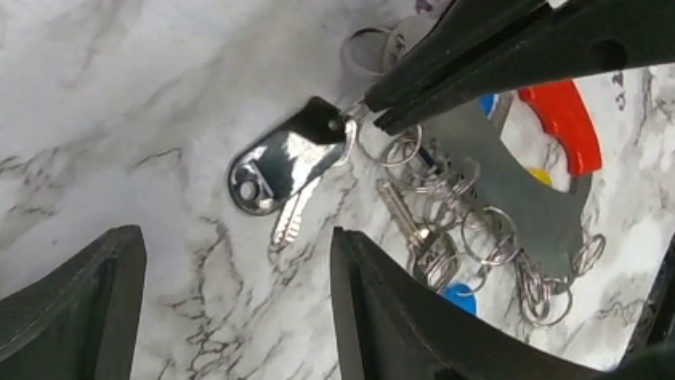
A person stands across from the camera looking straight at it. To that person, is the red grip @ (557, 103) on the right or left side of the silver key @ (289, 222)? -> Left
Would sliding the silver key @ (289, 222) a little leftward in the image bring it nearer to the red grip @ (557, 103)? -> No
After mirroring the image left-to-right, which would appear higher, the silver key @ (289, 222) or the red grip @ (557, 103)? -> The red grip
